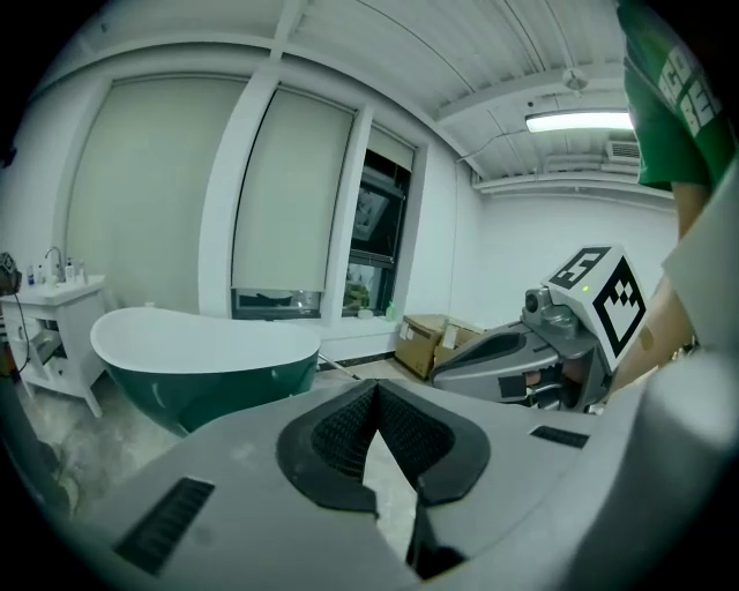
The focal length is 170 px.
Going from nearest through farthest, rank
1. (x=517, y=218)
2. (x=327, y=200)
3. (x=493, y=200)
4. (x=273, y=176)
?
(x=273, y=176) < (x=327, y=200) < (x=517, y=218) < (x=493, y=200)

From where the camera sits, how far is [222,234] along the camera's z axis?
90.5cm

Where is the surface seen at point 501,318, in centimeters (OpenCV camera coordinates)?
(191.0, 35.3, 217.0)

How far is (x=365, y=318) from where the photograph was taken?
1.88 meters

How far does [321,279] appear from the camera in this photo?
1511mm

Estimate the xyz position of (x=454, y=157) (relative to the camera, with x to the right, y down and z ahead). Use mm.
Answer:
(1122, -1817, 1837)

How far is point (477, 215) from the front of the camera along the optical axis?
2322 millimetres

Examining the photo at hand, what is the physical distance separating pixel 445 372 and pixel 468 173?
2.98 metres

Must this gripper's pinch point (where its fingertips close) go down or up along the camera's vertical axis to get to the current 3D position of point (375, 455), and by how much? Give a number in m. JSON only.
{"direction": "down", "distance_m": 0.856}

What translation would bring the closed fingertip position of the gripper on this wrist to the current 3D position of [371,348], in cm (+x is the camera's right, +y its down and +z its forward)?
(0.5, 51.1, 165.0)

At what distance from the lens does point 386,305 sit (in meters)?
2.09

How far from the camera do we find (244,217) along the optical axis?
106.9cm

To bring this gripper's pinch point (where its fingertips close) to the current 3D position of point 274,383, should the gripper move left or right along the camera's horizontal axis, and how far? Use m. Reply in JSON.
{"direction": "left", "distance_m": 0.450}

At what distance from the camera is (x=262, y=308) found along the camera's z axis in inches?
57.10

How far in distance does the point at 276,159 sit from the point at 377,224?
1131mm

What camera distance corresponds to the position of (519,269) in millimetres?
1978

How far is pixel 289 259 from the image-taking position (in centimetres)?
132.4

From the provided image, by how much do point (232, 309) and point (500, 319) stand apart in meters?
3.24

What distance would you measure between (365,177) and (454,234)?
132.4 centimetres

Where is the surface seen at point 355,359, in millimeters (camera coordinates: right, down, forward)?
(-149, 656, 1668)

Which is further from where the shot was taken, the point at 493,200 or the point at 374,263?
the point at 493,200

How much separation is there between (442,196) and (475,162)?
0.81m

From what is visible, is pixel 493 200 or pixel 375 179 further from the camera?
pixel 493 200

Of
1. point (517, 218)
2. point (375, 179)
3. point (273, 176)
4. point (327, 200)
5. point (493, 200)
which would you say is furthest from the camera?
point (493, 200)

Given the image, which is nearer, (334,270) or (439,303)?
(334,270)

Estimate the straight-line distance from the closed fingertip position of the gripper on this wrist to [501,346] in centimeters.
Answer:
13.5

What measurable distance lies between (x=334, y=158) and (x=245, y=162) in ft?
2.41
